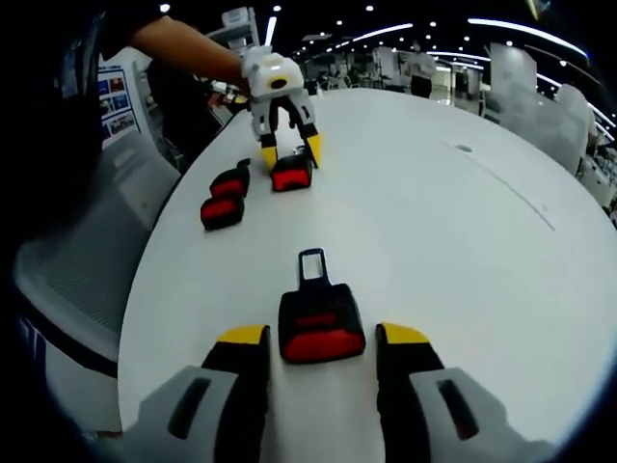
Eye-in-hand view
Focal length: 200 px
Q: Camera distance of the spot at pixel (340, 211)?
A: It's 219 mm away.
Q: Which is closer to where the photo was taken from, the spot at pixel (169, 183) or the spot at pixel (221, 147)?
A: The closer one is the spot at pixel (169, 183).
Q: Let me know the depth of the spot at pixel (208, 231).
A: The depth is 227 mm.
